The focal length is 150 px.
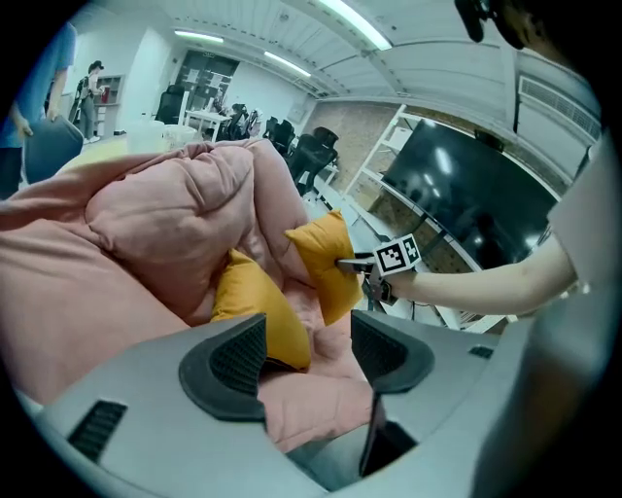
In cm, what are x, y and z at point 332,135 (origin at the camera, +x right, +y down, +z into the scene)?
(25.5, -112.4, 129.9)

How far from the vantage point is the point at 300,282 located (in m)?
0.608

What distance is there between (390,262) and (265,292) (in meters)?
0.256

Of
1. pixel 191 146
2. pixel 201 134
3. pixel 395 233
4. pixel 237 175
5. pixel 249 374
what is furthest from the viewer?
pixel 201 134

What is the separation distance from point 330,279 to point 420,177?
115.1 cm

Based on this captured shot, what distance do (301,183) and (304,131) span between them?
158.31 inches

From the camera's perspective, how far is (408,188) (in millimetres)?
1001

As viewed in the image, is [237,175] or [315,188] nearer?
[237,175]

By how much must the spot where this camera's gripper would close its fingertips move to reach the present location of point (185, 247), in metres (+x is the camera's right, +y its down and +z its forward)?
(-0.161, -0.049, 0.041)

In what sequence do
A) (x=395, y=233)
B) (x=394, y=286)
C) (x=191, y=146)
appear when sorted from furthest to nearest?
(x=395, y=233) > (x=394, y=286) > (x=191, y=146)

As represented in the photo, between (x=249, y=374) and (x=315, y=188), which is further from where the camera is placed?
(x=315, y=188)

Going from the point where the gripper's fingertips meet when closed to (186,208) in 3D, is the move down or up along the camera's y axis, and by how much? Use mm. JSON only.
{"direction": "up", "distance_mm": 97}

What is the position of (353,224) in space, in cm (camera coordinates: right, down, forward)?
(77.1, -34.4, 242.8)

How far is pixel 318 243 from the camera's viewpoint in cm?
36.5

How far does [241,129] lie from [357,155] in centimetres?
264.9

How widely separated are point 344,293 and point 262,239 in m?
0.304

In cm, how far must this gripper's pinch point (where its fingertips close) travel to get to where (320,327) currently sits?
50.8

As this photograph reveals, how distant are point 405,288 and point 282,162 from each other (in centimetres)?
50.0

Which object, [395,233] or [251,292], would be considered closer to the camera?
[251,292]

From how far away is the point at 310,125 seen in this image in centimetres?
399.5

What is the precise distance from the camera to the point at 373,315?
0.078 m

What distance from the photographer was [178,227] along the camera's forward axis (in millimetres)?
134

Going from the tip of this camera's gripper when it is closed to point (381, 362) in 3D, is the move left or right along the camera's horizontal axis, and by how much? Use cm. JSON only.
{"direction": "right", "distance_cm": 2.8}

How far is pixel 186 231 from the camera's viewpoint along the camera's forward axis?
147 mm

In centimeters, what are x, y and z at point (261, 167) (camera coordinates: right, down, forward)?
(-13.5, -22.3, 38.8)

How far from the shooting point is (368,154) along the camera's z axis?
232.0 centimetres

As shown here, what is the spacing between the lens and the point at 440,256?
136.2 centimetres
